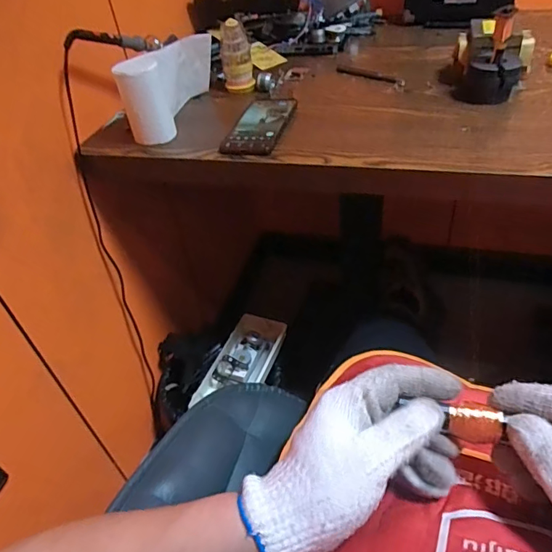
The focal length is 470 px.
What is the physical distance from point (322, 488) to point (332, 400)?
57 millimetres

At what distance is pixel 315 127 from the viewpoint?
641 mm

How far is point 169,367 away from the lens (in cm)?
99.7

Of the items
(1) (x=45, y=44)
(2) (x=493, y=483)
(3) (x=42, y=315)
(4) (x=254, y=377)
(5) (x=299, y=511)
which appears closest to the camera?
(5) (x=299, y=511)

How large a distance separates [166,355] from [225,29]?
633 millimetres

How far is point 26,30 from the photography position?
555mm

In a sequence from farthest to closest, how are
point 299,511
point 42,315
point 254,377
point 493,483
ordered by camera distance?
point 254,377 → point 42,315 → point 493,483 → point 299,511

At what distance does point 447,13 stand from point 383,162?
0.52m

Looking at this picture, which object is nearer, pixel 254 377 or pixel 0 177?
pixel 0 177

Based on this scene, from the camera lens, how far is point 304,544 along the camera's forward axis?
283 mm

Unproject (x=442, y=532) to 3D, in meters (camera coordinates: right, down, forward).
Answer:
(0.104, 0.160, 0.290)

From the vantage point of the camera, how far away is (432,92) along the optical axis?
2.293ft

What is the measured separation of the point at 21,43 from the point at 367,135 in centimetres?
43.8

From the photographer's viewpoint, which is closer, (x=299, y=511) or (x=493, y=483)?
(x=299, y=511)

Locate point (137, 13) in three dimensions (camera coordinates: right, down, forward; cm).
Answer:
(-22.3, -42.2, 75.1)

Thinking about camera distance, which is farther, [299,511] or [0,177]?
[0,177]

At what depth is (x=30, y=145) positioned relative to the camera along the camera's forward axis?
59.8 centimetres

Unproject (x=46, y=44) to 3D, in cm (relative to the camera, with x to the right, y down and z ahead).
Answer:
(-28.7, -29.0, 58.3)

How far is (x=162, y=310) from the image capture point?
3.457 ft

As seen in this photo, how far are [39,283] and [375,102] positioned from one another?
0.55 metres

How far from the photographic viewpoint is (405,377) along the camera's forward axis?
1.058 ft

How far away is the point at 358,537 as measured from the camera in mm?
306

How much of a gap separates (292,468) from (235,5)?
2.970 feet
